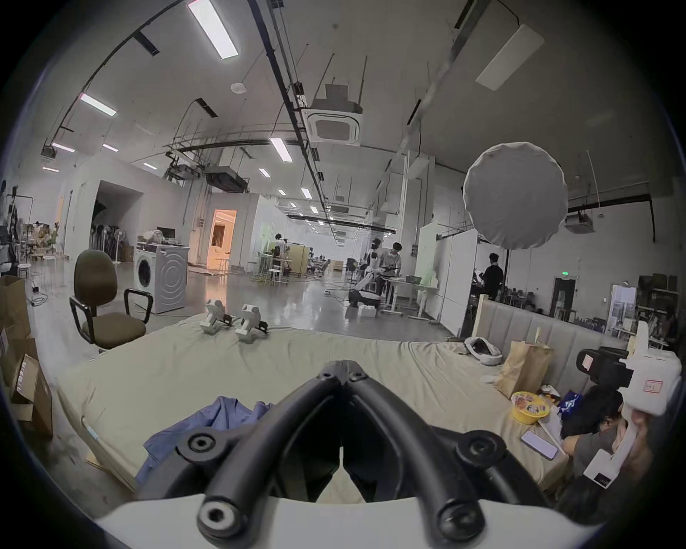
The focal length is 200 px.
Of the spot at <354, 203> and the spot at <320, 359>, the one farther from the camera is the spot at <354, 203>.
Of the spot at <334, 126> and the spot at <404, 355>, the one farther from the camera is the spot at <334, 126>.
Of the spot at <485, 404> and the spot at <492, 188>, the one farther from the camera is the spot at <492, 188>.
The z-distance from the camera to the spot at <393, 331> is 119.7 inches.
